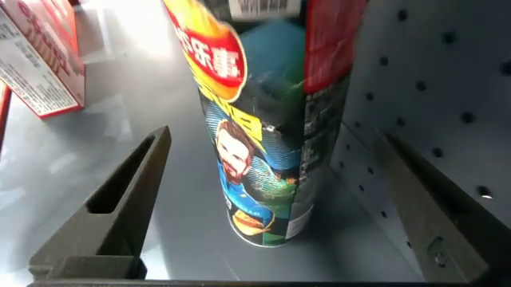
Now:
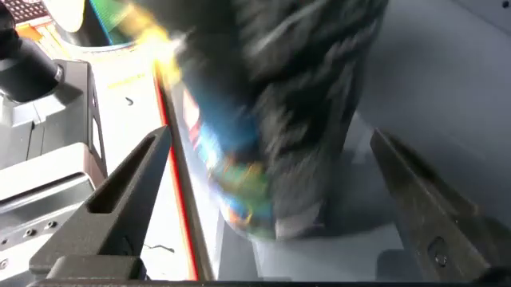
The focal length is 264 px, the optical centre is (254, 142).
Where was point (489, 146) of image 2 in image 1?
[283, 275]
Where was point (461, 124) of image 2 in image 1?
[266, 250]
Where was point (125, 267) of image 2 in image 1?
on the gripper
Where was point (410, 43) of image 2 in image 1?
hidden
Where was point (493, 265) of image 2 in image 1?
on the gripper
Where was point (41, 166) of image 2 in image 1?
out of view
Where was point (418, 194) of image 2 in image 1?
on the gripper
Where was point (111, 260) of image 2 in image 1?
on the gripper
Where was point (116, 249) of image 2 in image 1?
on the gripper
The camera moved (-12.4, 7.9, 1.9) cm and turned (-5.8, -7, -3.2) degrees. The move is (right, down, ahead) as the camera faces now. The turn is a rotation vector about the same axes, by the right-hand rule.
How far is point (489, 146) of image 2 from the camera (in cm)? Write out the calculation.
In image 1: (283, 275)
Lens distortion: small
Without the rotation = (283, 275) rotated by (5.8, 7, 3.2) degrees = (308, 247)
Disparity in x = 308 − 489 = -181 px
Pixels from centre = 308 − 254 = 54 px
Depth = (focal length × move right − pixels from centre × move ahead) ÷ disparity = (264 × (-12.4) − 54 × 1.9) ÷ (-181) = (-3273.6 − 102.6) ÷ (-181) = -3376.2 ÷ (-181) = 18.7 cm
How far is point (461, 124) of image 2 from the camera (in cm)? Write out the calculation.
In image 1: (266, 250)
Lens distortion: small
Without the rotation = (266, 250) rotated by (5.8, 7, 3.2) degrees = (292, 222)
Disparity in x = 292 − 461 = -169 px
Pixels from centre = 292 − 254 = 38 px
Depth = (focal length × move right − pixels from centre × move ahead) ÷ disparity = (264 × (-12.4) − 38 × 1.9) ÷ (-169) = (-3273.6 − 72.2) ÷ (-169) = -3345.8 ÷ (-169) = 19.8 cm
